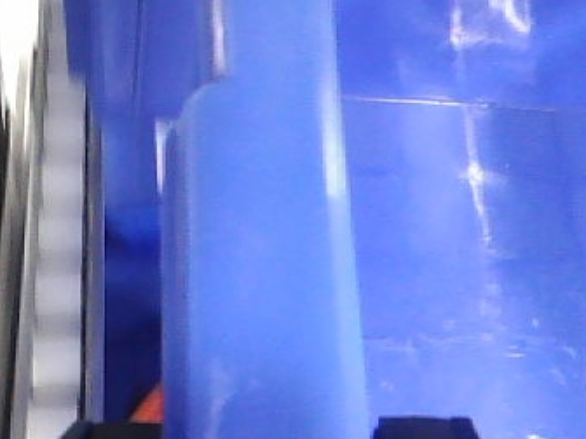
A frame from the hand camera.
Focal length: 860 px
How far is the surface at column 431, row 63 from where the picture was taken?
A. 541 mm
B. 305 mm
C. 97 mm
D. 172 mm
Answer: B.
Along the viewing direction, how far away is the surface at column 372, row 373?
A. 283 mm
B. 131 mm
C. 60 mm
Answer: A.
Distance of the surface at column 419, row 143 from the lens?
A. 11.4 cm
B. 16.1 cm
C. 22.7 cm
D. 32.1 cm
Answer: D.
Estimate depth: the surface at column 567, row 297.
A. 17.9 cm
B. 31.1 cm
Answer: B.
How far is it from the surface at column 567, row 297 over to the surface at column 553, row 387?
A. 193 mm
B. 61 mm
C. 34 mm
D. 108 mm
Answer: C.
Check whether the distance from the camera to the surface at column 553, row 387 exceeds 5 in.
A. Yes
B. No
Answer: A.
